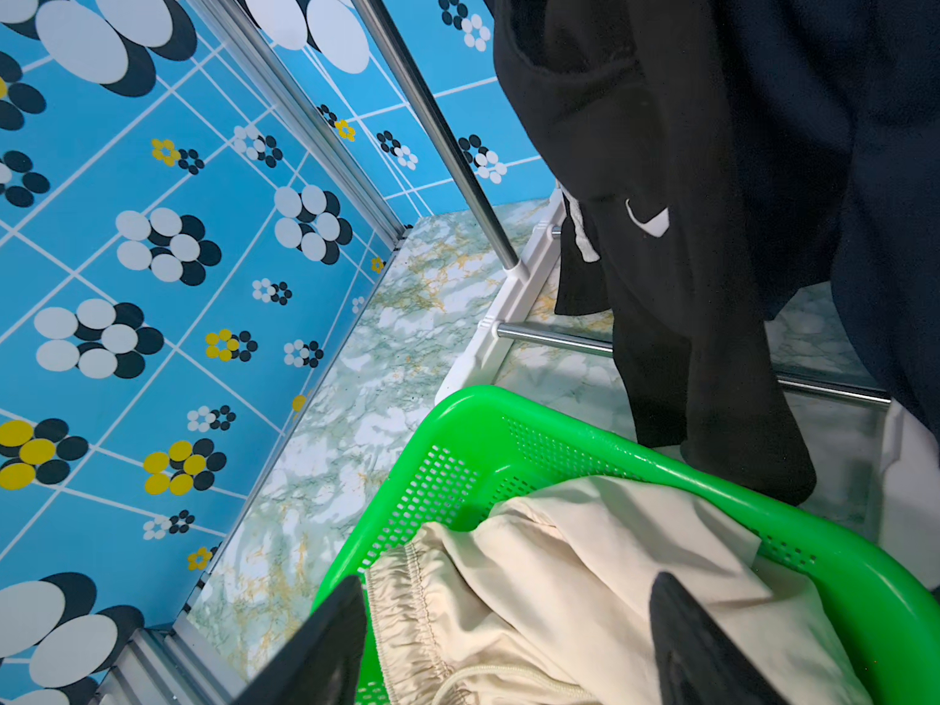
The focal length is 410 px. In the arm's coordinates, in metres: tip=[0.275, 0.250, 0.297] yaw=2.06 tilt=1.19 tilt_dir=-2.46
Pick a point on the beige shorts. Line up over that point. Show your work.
Beige shorts: pixel (617, 544)
Where the gripper would land: (639, 673)
Offset right in the image ~ 0.002 m
Offset up in the image ~ 0.060 m
Image right, in the arm's axes = (cos(yaw), sin(yaw)) = (cos(2.06), sin(2.06)) = (-0.470, 0.883)
Image up, in the arm's axes = (-sin(yaw), cos(yaw)) = (-0.883, -0.470)
Move = offset right * image right + offset up * image up = 0.002 * (-0.470, 0.883) + 0.060 * (-0.883, -0.470) = (-0.054, -0.026) m
New position = tip + move = (0.275, 0.250) + (-0.054, -0.026) = (0.221, 0.224) m
Length of the move = sqrt((-0.054)**2 + (-0.026)**2) = 0.060 m
Lined up to begin with (within 0.02 m)? 0.060 >= 0.02, so no
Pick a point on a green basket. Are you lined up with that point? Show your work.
Green basket: pixel (494, 401)
Where the gripper would land: (639, 673)
Offset right in the image ~ -0.088 m
Offset up in the image ~ 0.192 m
Image right, in the arm's axes = (cos(yaw), sin(yaw)) = (cos(2.06), sin(2.06)) = (-0.470, 0.883)
Image up, in the arm's axes = (-sin(yaw), cos(yaw)) = (-0.883, -0.470)
Move = offset right * image right + offset up * image up = -0.088 * (-0.470, 0.883) + 0.192 * (-0.883, -0.470) = (-0.128, -0.168) m
New position = tip + move = (0.275, 0.250) + (-0.128, -0.168) = (0.147, 0.082) m
Length of the move = sqrt((-0.128)**2 + (-0.168)**2) = 0.211 m
Lined up (within 0.02 m)? 0.211 >= 0.02, so no
